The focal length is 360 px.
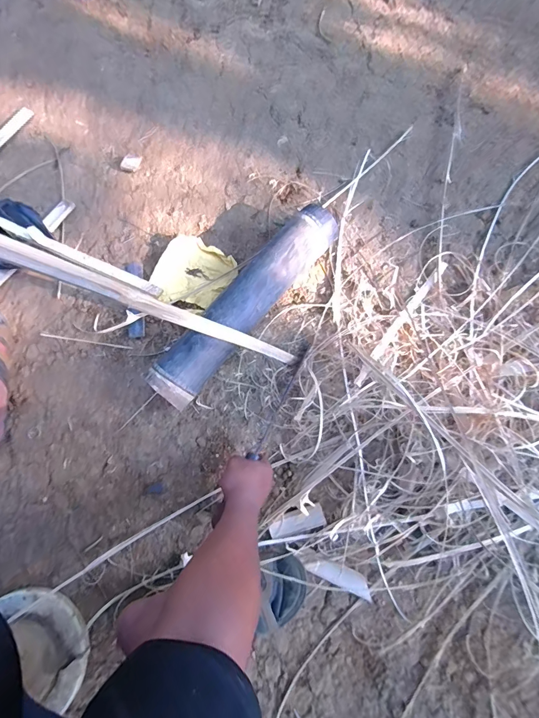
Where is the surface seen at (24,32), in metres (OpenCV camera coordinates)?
(-0.666, -0.888, 0.973)

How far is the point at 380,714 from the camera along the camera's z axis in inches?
22.14

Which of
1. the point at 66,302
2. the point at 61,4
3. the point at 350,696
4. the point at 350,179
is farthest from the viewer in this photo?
the point at 61,4

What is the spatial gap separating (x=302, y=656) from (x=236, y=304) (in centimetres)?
59.9

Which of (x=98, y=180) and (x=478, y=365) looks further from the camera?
(x=98, y=180)

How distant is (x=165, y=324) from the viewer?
2.427ft

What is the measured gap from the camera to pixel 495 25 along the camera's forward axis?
3.347 feet

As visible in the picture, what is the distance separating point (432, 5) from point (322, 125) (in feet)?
1.931

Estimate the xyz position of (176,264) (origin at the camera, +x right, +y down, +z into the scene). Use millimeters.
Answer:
(-199, -202, 765)

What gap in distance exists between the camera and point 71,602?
0.581 meters

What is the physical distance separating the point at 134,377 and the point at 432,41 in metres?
1.206

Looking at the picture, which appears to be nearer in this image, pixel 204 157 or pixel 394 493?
pixel 394 493

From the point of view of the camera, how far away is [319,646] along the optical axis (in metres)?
0.585

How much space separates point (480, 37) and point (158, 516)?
1.476m

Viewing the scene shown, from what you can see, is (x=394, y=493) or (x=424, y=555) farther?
(x=394, y=493)

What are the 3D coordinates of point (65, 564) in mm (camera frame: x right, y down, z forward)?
(-349, 351, 612)

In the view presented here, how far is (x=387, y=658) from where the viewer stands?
58.1cm

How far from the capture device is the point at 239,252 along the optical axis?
0.800m

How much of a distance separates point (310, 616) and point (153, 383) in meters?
0.474

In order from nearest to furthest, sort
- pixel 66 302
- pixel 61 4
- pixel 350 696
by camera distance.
pixel 350 696 → pixel 66 302 → pixel 61 4

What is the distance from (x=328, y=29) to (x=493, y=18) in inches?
19.18

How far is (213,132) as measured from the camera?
0.878 m

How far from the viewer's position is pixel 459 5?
104.4 centimetres
